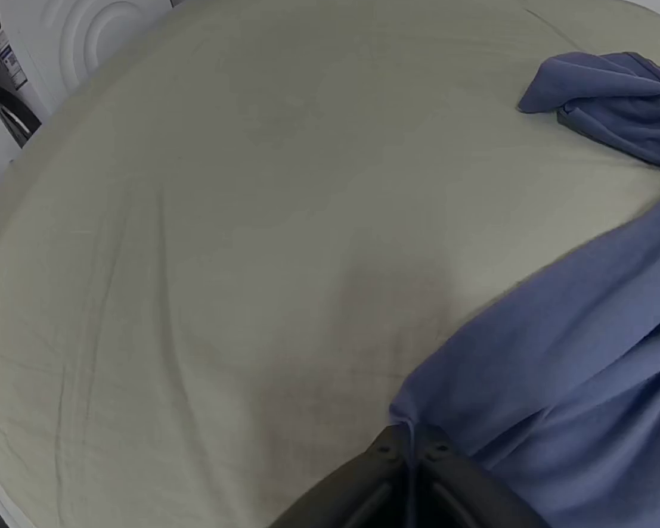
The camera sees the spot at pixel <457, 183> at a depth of 16.3 cm.
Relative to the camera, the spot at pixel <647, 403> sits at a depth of 9.0 cm.
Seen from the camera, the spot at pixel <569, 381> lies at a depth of 10.0 cm.
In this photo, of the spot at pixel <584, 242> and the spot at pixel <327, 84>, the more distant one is the spot at pixel <327, 84>.
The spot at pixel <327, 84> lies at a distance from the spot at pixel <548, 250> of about 20.5 cm.
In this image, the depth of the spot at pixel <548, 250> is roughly 13.1 cm.
